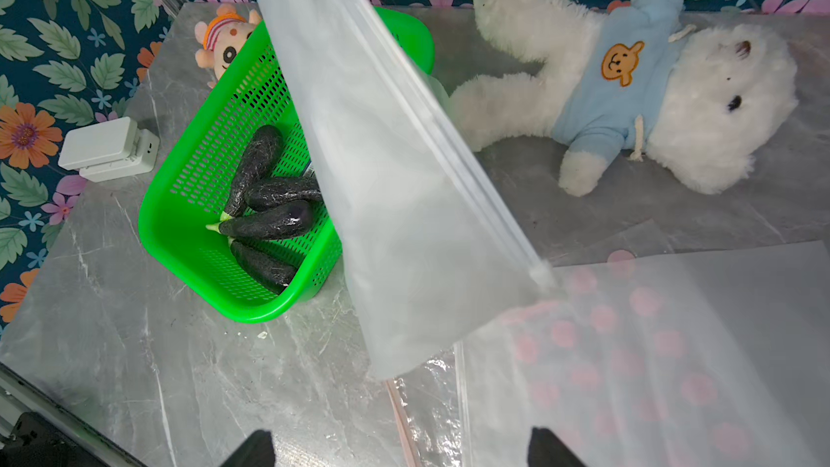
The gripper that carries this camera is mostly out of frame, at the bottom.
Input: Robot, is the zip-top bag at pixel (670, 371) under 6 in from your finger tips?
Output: nope
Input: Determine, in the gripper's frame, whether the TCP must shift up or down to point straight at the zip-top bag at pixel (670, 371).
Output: down
